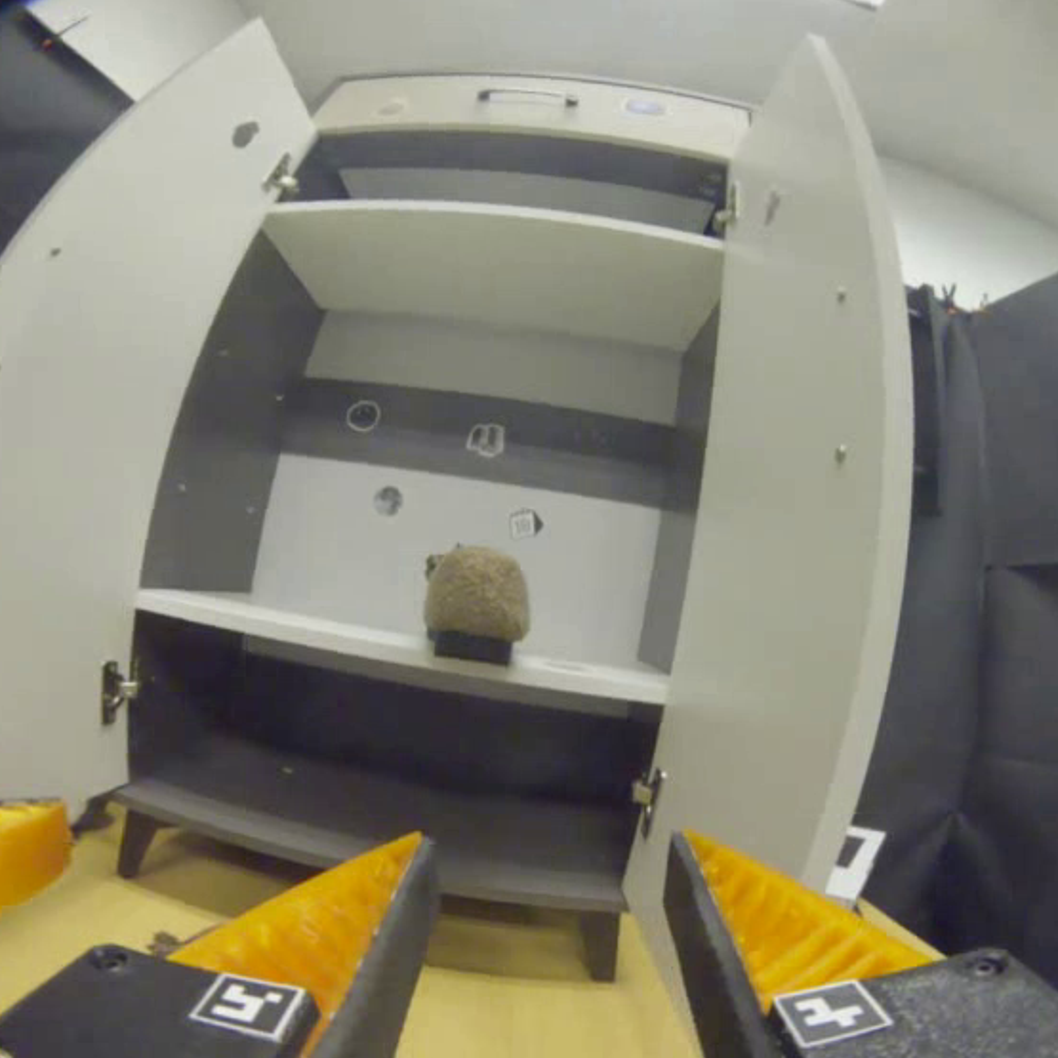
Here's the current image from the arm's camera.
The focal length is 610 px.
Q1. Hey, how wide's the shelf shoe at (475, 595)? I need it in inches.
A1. 2.8 inches.

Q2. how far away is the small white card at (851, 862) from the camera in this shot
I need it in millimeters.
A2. 603 millimeters.

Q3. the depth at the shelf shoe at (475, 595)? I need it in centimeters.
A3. 39.9 centimeters.

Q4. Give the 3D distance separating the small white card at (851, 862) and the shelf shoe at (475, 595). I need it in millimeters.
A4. 577 millimeters.

